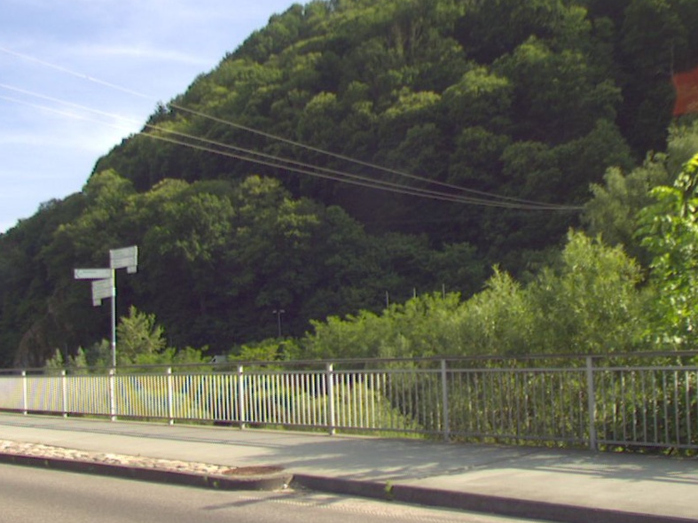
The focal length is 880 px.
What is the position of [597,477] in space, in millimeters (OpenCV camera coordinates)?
(2385, 2031, 8509)

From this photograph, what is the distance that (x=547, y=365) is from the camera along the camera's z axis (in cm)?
1148

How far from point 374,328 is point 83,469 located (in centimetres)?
4996

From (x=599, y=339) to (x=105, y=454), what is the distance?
6.95 m

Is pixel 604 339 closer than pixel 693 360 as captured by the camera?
No

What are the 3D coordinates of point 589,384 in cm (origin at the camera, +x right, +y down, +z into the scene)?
(296, 149, 1100)

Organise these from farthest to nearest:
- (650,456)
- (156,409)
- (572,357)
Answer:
(156,409)
(572,357)
(650,456)

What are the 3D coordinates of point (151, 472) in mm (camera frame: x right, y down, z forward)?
(-2565, 2646, 11118)

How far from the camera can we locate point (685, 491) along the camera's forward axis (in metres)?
7.51

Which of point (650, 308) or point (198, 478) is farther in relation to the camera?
point (650, 308)

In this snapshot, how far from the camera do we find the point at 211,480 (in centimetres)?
1027

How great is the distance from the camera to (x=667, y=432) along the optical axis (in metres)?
10.5

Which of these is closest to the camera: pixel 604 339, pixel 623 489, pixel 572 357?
pixel 623 489

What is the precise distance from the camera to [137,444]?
542 inches

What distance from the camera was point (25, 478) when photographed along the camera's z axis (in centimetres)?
1109

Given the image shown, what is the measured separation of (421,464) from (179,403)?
28.1 feet

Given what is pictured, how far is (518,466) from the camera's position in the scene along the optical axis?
939cm

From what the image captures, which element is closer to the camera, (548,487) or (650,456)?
(548,487)

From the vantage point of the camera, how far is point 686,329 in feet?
34.6

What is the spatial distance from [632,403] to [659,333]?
37.6 inches

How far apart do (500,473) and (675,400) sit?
301 cm

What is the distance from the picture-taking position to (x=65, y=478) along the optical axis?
1095 cm

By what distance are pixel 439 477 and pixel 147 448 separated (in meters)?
5.96
